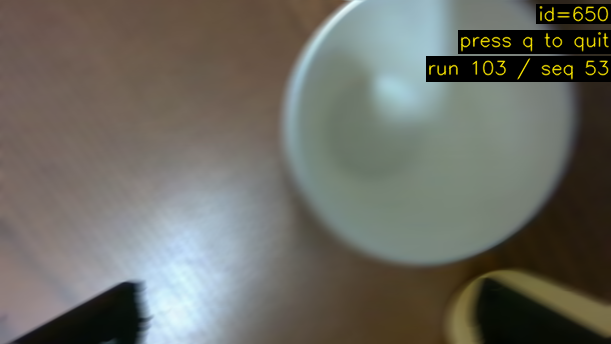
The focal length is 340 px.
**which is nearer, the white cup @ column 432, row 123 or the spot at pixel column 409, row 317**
The white cup @ column 432, row 123.

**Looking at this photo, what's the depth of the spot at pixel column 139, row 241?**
Around 0.184 m.

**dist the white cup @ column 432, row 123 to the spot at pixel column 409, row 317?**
Around 0.105 m.

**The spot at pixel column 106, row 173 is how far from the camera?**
Around 0.181 m.

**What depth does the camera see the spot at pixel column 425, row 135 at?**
Around 0.165 m.

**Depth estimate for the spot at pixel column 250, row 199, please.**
Around 0.182 m.

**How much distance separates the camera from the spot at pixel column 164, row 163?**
Around 0.180 m.

